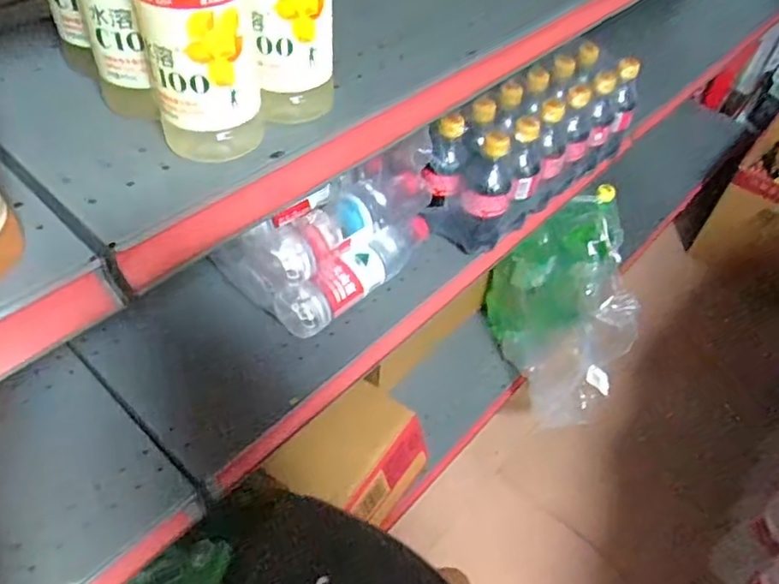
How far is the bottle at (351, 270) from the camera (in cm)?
72.4
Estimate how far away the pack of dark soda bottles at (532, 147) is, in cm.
85.1
